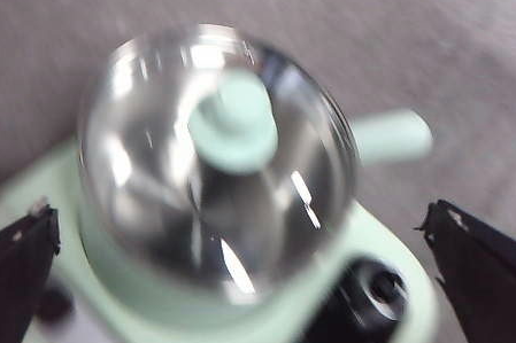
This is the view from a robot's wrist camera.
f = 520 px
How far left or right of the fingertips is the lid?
Left by 1.1 centimeters.
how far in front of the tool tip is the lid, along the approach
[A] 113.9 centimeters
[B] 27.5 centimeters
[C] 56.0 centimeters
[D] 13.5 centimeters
D
